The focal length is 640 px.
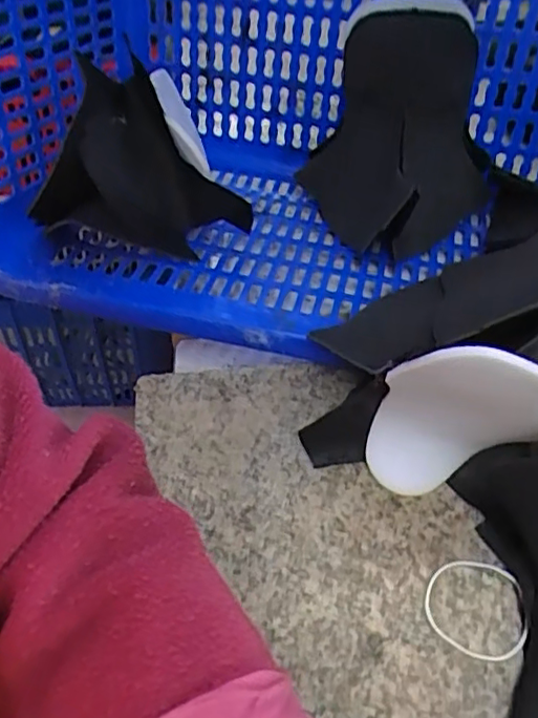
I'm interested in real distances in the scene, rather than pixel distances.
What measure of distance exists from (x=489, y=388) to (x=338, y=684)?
0.16 m

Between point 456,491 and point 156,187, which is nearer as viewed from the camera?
point 456,491

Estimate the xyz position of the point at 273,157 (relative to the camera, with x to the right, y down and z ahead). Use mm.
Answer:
(4, -187, 599)

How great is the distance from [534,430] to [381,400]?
84mm

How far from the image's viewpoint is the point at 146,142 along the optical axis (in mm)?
463

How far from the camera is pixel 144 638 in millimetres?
231

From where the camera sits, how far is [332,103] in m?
0.54

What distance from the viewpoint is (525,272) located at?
412 millimetres

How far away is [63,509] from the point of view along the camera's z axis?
252 mm

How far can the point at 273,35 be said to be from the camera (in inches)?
21.67

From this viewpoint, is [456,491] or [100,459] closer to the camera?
[100,459]

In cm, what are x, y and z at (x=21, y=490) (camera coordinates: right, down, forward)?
(-9.2, 4.9, 24.0)

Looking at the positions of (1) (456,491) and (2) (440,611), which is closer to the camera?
(2) (440,611)

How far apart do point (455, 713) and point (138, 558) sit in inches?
6.79

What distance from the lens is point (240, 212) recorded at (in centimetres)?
50.2

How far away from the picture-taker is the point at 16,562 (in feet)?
0.79

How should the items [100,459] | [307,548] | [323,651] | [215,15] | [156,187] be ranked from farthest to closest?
[215,15] > [156,187] > [307,548] > [323,651] > [100,459]

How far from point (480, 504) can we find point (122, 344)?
834 millimetres

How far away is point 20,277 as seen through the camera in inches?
17.98

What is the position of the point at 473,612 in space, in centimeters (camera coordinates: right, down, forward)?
(10.7, 13.2, 33.1)

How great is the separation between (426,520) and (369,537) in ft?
0.12

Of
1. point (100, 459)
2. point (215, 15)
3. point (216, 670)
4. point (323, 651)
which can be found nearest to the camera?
point (216, 670)

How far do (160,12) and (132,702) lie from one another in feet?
1.84
